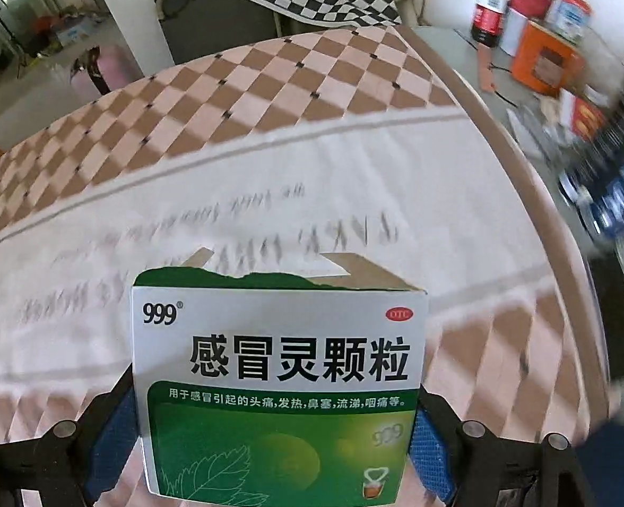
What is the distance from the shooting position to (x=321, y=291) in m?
0.082

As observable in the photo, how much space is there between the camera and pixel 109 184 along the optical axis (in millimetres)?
370

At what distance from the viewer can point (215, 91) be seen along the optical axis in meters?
0.434

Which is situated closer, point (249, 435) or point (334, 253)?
point (249, 435)

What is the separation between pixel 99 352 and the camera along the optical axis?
0.911 feet

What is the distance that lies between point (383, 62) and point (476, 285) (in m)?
0.369

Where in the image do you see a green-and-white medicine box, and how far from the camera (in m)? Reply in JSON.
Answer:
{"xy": [279, 391], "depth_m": 0.081}

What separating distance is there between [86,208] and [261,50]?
0.380 metres

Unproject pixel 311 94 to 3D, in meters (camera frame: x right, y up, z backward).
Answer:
(0.005, 0.221, -0.417)

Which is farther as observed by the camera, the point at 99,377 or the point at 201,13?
the point at 201,13

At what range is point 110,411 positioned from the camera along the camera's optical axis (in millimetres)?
66

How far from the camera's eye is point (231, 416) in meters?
0.079

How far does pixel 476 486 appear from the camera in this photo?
0.161 ft

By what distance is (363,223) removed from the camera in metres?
0.329

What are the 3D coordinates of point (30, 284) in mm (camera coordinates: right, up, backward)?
(-373, -35, -313)

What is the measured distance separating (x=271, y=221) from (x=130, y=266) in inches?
6.42

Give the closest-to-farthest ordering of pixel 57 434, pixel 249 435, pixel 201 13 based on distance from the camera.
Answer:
pixel 57 434, pixel 249 435, pixel 201 13

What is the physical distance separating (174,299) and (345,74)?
461 mm

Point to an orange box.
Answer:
(542, 56)

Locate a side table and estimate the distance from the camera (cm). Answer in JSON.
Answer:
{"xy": [451, 45], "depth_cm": 47.8}
